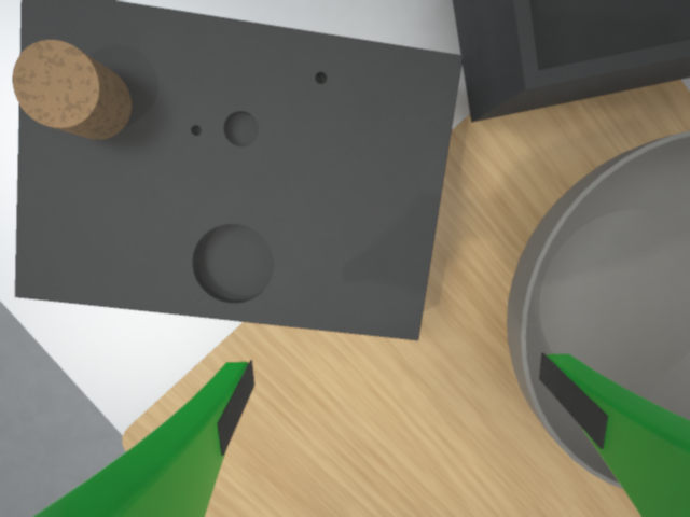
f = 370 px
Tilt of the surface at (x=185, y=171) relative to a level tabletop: 0°
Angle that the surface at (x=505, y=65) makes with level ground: 90°
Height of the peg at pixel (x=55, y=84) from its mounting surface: 2.2 cm
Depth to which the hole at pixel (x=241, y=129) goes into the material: 0.4 cm
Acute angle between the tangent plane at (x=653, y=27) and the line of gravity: 90°
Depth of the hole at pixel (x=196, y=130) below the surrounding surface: 0.3 cm
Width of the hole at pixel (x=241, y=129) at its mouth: 1.4 cm
